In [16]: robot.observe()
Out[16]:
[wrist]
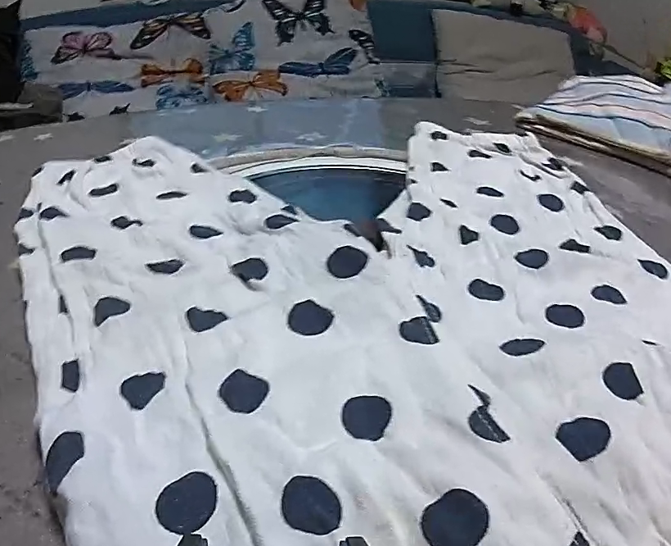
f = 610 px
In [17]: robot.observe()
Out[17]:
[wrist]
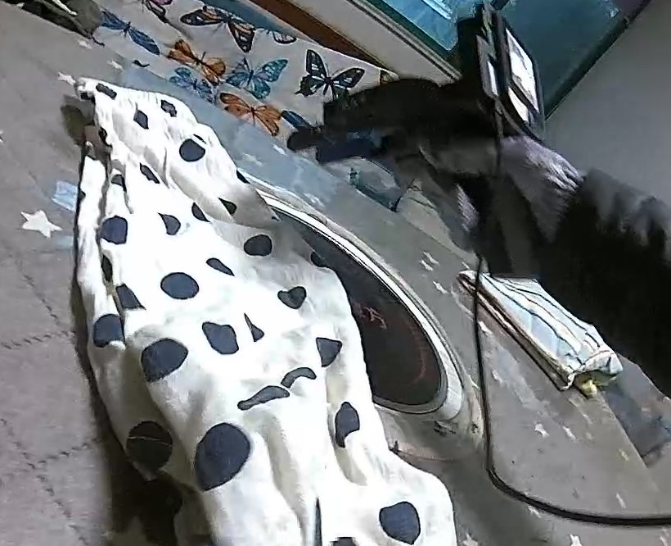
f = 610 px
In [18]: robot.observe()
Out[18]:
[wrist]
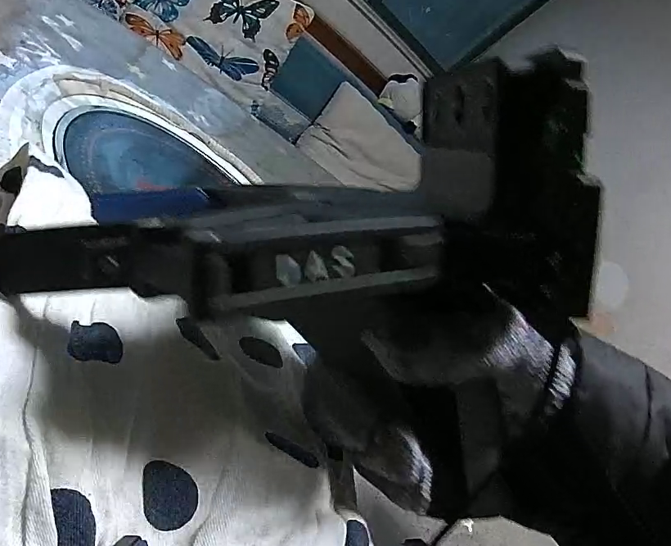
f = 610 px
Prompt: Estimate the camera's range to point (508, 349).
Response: 0.21 m.

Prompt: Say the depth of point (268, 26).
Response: 2.00 m.

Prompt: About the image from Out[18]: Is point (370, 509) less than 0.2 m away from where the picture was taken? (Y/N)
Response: N.

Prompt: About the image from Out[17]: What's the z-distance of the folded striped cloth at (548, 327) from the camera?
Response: 0.77 m.

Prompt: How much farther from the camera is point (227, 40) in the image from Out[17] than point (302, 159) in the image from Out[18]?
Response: 1.18 m.

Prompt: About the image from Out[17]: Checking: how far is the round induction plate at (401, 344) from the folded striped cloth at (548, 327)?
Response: 0.35 m.

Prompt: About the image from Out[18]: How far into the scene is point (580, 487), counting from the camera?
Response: 0.25 m.

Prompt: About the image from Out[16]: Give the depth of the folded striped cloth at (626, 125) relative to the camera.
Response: 0.59 m.

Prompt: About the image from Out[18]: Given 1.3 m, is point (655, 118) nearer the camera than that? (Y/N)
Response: N.

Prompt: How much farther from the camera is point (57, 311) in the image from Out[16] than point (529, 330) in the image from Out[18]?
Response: 0.05 m.

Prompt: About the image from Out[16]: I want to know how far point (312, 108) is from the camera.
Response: 0.63 m.

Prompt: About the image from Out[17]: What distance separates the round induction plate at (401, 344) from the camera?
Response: 0.50 m.

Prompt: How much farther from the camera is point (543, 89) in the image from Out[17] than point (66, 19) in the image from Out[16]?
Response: 1.56 m.

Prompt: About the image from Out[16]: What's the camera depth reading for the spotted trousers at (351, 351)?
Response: 0.25 m.

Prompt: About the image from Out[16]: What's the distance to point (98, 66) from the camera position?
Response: 1.75 m.

